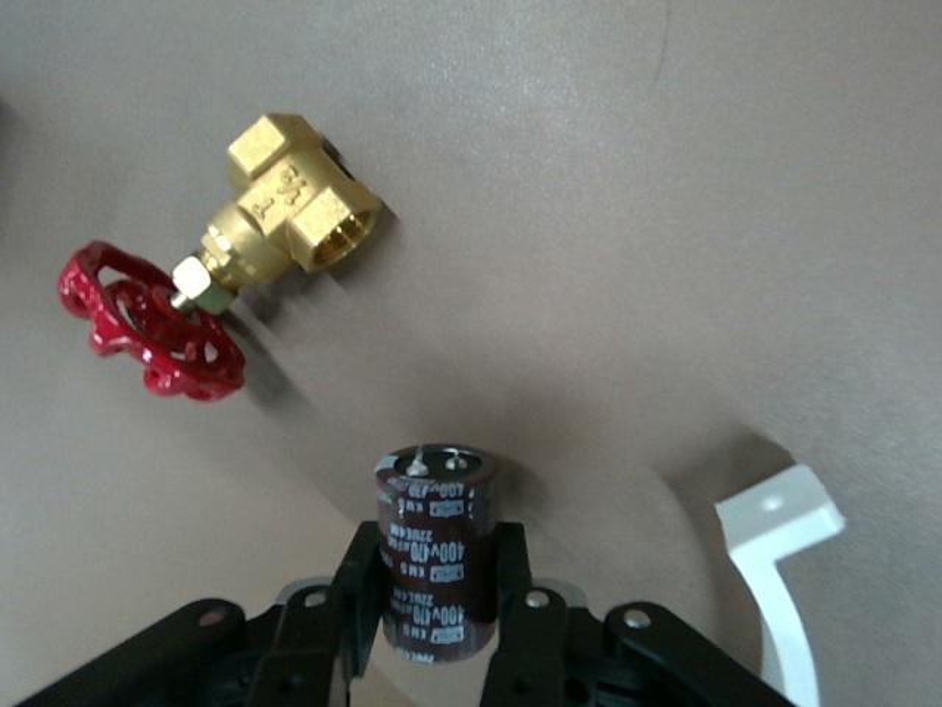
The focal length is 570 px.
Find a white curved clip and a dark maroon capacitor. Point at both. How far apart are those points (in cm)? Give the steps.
White curved clip: pixel (786, 514), depth ≈ 13.0 cm
Dark maroon capacitor: pixel (436, 486), depth ≈ 13.0 cm
Gap in the image plane ≈ 8.0 cm
Depth gap = 13.0 - 13.0 = 0.0 cm
Total distance = √(gap in the image plane² + depth gap²) = √(8.0² + 0.0²) = 8.0 cm
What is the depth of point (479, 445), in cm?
16.7
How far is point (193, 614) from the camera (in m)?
0.109
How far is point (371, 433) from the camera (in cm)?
17.4
